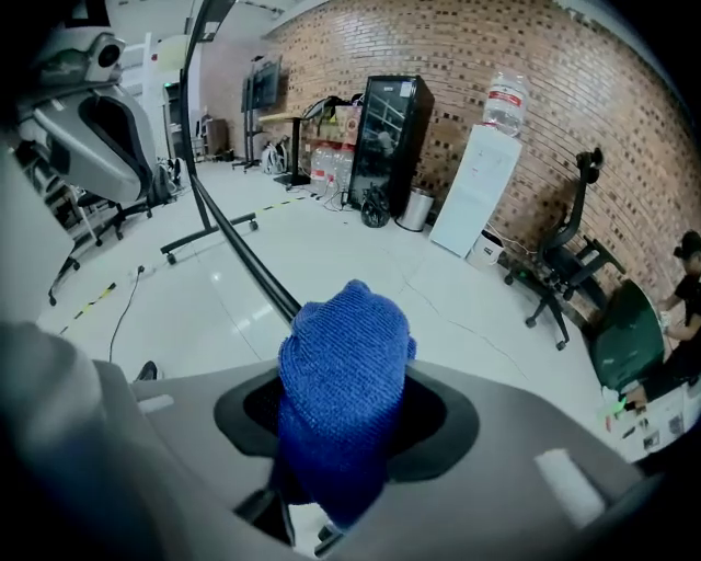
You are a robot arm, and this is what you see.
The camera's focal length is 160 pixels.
Measure the spot at pixel (383, 402) to the blue cloth @ (342, 384), straight line. A rough figure will do.
Answer: Roughly 0.02 meters.
Measure the spot at pixel (493, 361) to the spot at pixel (276, 130), straight line. A rough figure will do.
Answer: Roughly 2.95 meters.
Measure the spot at pixel (408, 282) to the spot at pixel (276, 261), straight line. A rough figure will do.
Answer: Roughly 0.56 meters.
Measure the spot at pixel (208, 243) to the spot at pixel (383, 287), straight line. A rough figure will do.
Answer: Roughly 0.88 meters.
